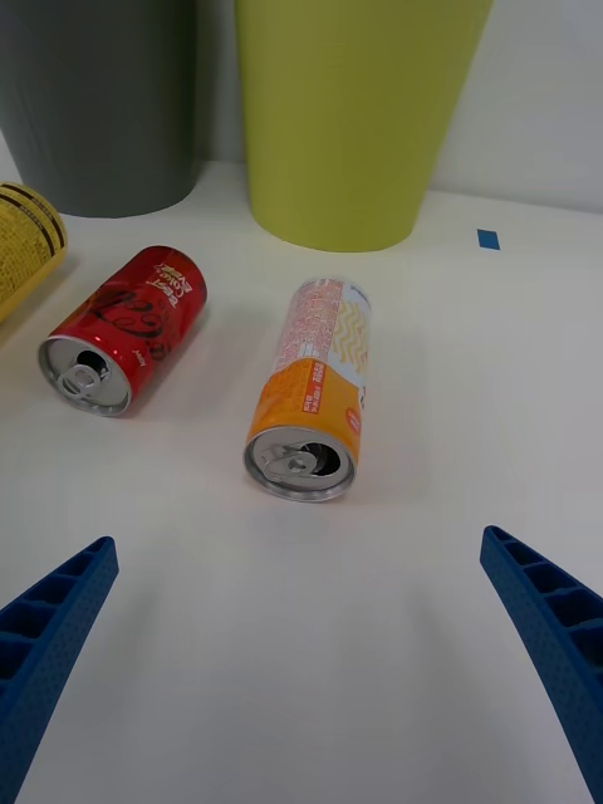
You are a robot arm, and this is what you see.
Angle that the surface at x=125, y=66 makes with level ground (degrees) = 81
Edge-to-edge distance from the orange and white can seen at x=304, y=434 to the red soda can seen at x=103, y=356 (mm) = 59
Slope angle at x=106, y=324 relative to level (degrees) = 16
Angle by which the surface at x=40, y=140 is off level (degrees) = 83
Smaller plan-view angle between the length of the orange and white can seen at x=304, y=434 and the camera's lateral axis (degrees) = 82
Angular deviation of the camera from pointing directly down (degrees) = 45
